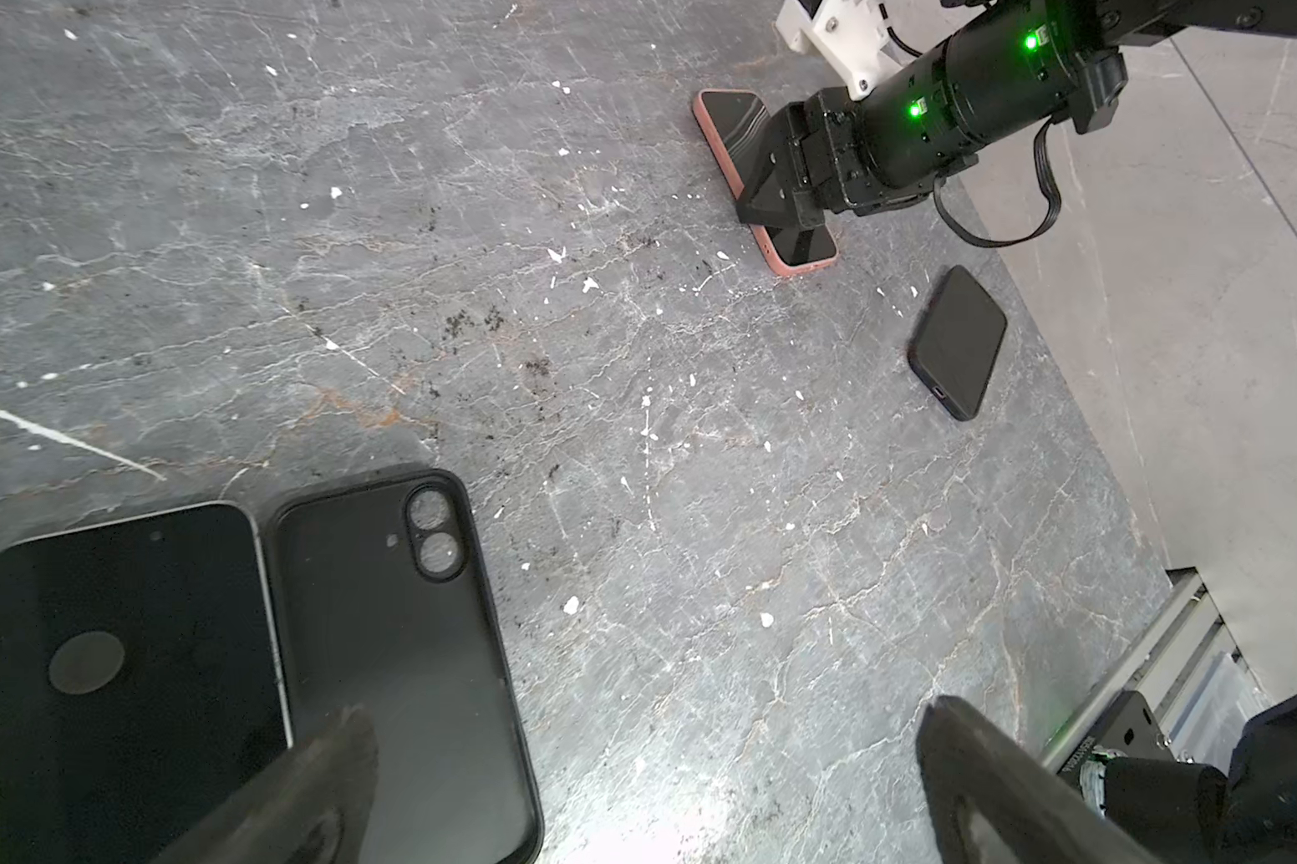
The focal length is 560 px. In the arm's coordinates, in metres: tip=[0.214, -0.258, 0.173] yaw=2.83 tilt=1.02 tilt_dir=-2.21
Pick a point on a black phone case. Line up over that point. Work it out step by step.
Black phone case: at (389, 633)
Spot straight below the gripper: (467, 735)
Error right in the picture ≈ -0.035 m
Error up in the picture ≈ 0.034 m
Picture right, in the arm's axes = (cos(yaw), sin(yaw)) = (cos(2.83), sin(2.83)) = (-0.952, 0.307)
Picture up, in the arm's axes = (-sin(yaw), cos(yaw)) = (-0.307, -0.952)
Move = error right × picture right + error up × picture up = -0.035 × (-0.952, 0.307) + 0.034 × (-0.307, -0.952) = (0.023, -0.043) m
Goal = tip + move = (0.214, -0.258) + (0.023, -0.043) = (0.237, -0.301) m
Length of the move = √(0.023² + (-0.043)²) = 0.049 m
Lined up before the move (within 0.02 m)? 0.049 ≥ 0.02, so no
